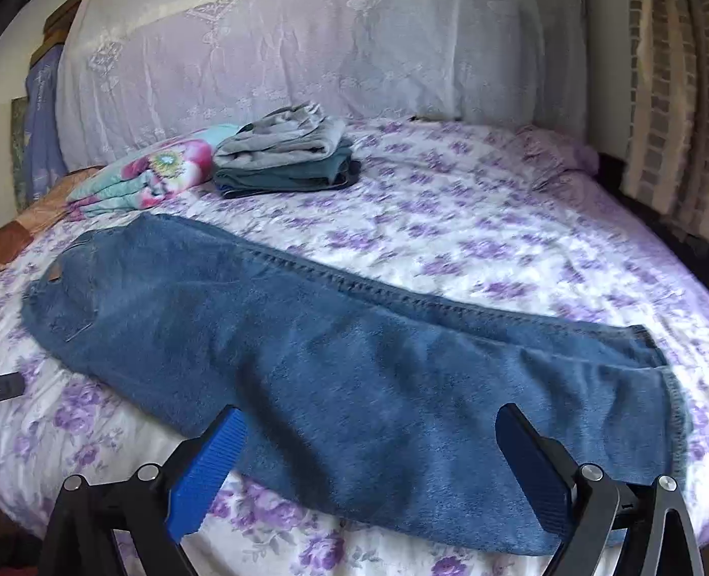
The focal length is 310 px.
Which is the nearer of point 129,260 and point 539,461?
point 539,461

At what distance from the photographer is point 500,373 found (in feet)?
0.490

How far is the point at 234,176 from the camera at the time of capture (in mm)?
542

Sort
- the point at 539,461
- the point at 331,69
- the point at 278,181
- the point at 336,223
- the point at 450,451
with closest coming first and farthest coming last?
the point at 539,461, the point at 450,451, the point at 336,223, the point at 278,181, the point at 331,69

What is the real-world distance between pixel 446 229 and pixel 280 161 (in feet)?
1.079

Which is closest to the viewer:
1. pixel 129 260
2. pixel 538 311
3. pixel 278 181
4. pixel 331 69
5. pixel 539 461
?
pixel 539 461

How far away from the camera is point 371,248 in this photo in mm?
351

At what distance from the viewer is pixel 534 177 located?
0.652m

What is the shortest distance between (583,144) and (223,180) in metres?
0.910

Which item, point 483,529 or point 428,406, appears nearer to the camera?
point 483,529

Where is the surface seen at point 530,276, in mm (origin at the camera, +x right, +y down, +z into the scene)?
(188, -16, 299)

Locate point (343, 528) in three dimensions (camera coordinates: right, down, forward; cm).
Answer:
(-0.7, 10.8, 11.1)

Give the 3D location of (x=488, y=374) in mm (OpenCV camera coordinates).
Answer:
(71, 45, 150)

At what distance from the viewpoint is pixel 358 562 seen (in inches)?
3.78

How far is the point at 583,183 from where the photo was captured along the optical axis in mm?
589

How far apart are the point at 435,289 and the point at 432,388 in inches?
5.46

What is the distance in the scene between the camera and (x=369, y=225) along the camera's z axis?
41.0 cm

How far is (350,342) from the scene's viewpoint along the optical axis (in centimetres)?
17.5

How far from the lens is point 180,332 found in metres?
0.194

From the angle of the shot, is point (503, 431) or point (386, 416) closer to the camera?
point (503, 431)

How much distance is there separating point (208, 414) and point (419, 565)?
133 mm

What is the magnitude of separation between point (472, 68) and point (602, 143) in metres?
0.440

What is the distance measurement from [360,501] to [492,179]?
0.717 meters
